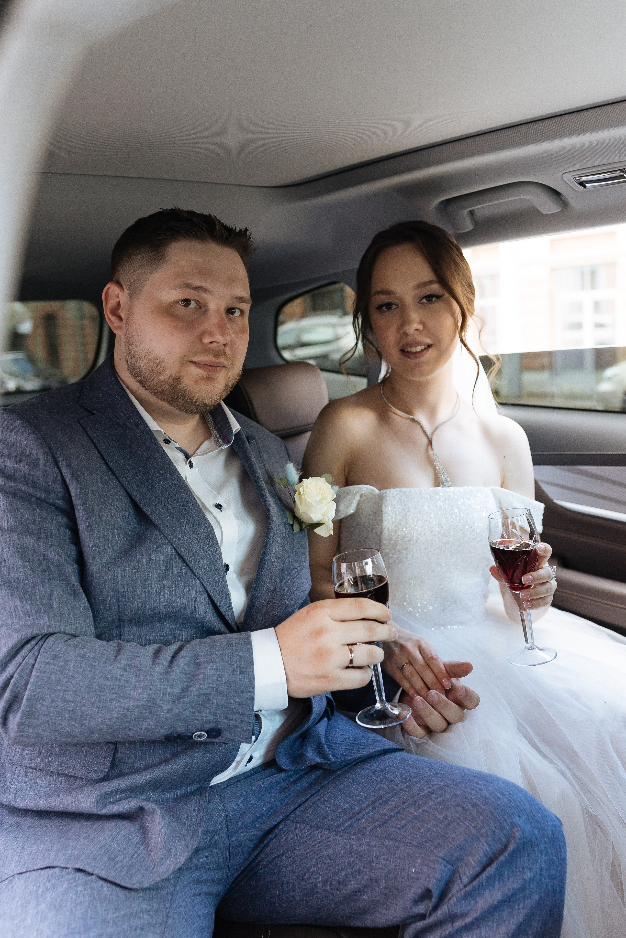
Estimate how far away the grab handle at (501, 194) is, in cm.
146.0
